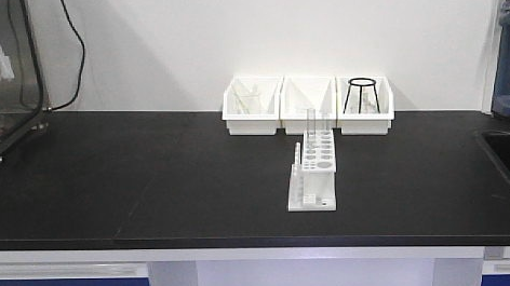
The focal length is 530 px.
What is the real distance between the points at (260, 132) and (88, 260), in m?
0.59
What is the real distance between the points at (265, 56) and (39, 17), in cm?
66.3
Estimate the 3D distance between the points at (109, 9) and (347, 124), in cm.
77.9
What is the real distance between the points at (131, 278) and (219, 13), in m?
0.85
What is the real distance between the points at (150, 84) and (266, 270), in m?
0.68
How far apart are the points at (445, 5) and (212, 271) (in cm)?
101.8
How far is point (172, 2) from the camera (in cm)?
156.4
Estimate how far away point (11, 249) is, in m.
1.04
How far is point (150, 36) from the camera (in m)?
1.59
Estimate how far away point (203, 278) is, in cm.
148.4
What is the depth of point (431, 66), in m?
1.62
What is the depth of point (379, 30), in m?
1.57
